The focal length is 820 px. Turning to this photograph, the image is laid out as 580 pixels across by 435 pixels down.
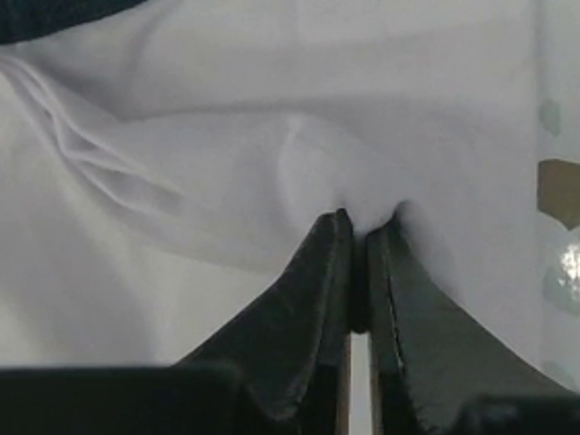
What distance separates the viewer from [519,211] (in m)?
0.191

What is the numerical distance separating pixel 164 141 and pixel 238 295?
4.3 cm

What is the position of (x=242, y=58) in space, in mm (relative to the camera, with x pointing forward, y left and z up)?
(192, 11, 38)

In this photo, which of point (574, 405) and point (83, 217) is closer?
point (574, 405)

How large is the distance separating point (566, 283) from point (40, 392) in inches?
7.05

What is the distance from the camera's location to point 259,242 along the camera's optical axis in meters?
0.183

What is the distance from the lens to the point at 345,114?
0.623 ft

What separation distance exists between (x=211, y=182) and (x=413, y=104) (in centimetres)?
5.0

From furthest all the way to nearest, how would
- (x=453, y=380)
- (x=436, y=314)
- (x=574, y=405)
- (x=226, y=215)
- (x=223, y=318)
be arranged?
(x=223, y=318) → (x=226, y=215) → (x=436, y=314) → (x=453, y=380) → (x=574, y=405)

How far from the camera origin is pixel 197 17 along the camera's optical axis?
19.1 centimetres

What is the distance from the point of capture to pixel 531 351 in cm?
20.1

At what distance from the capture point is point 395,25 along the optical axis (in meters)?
0.184

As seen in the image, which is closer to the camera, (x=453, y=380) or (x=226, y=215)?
(x=453, y=380)

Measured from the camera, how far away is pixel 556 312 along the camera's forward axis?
0.198 m

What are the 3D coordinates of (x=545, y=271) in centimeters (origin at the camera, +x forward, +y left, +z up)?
(19.6, -6.3, -1.3)

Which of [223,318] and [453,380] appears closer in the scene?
[453,380]

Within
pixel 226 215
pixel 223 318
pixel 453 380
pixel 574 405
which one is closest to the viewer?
pixel 574 405

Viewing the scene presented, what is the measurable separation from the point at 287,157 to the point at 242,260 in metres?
0.033

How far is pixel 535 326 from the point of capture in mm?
199

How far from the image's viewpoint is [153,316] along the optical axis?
206 mm

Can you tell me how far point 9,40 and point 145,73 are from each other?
0.031m

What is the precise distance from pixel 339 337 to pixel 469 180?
0.347ft

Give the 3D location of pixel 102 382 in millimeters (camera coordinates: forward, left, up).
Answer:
(35, 8, -7)
